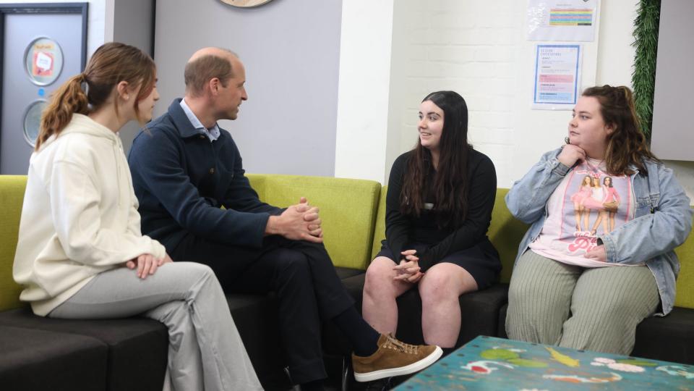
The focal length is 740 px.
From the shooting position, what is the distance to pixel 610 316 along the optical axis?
2307 millimetres

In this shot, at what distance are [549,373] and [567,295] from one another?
0.92m

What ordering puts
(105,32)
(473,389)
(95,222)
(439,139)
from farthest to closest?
(105,32) > (439,139) > (95,222) > (473,389)

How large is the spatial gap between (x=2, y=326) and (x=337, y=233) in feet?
5.26

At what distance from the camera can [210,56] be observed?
8.39 ft

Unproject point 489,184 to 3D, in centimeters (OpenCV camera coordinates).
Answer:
(54, -4, 280)

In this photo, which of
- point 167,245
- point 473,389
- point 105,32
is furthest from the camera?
point 105,32

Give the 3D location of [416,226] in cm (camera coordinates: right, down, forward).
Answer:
(27, 12, 288)

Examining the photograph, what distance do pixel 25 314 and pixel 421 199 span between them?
1425mm

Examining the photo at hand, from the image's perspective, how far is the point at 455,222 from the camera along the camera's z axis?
278 cm

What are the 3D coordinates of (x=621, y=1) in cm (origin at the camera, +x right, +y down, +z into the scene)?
(126, -89, 342)

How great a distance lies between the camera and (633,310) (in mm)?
2357

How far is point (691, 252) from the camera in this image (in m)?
2.72

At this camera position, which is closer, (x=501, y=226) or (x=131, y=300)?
(x=131, y=300)

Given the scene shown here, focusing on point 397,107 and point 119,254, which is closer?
point 119,254

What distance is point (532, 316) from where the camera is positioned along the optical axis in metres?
2.44

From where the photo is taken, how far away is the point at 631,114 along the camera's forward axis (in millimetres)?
2656

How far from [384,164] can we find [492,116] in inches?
23.6

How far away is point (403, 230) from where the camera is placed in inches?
112

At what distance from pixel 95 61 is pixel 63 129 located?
225 millimetres

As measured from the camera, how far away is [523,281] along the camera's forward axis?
8.23 ft

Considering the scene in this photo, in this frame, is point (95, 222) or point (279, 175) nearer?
point (95, 222)

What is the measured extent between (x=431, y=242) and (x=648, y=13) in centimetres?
150
